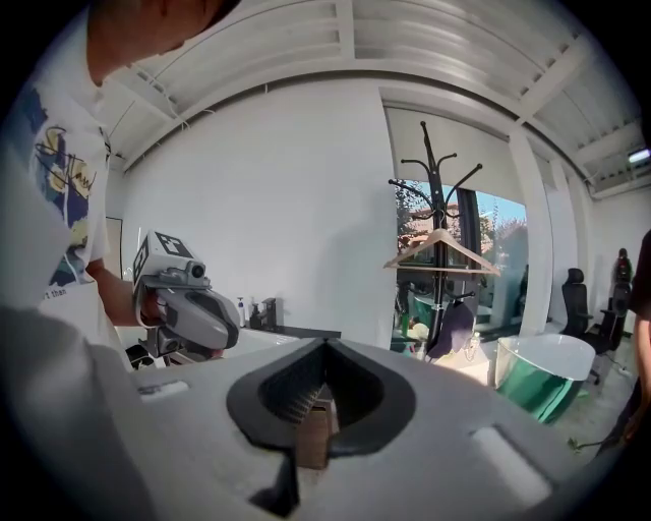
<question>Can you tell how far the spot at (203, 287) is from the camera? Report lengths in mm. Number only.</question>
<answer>167</answer>
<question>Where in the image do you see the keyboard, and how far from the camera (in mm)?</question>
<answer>No keyboard in this image.</answer>
